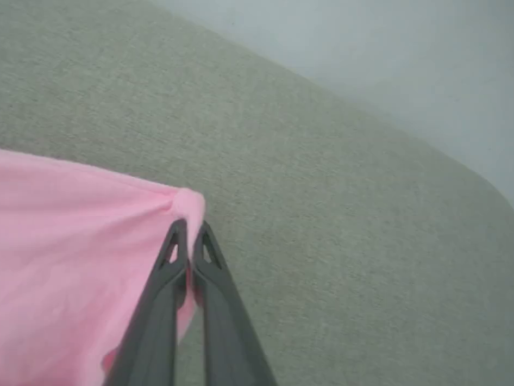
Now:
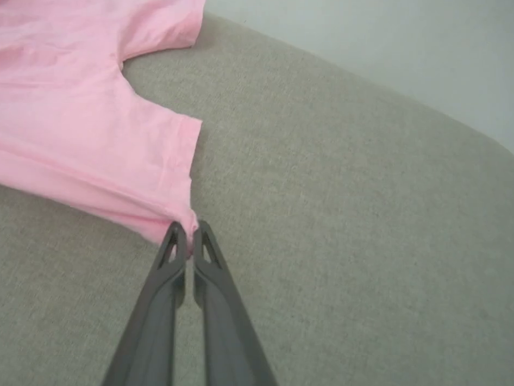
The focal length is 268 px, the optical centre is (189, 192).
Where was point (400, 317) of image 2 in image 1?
out of view
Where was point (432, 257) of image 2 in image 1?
[443, 349]
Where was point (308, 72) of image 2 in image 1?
[325, 116]
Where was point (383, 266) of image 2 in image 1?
[402, 374]
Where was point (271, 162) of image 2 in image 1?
[291, 261]
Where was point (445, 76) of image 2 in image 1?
[453, 107]
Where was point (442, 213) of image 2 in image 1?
[453, 292]
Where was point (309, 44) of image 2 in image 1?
[313, 56]
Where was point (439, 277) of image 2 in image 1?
[448, 371]
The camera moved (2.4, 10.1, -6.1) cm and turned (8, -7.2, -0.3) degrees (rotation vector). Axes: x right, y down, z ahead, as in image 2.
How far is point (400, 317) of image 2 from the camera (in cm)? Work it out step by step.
Same point in image 1: out of view, so can't triangulate
Depth by eye ≈ 19.3 cm
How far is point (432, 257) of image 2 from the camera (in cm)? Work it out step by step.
Same point in image 1: (443, 349)
Lens distortion: too large to triangulate
Depth by eye ≈ 22.1 cm
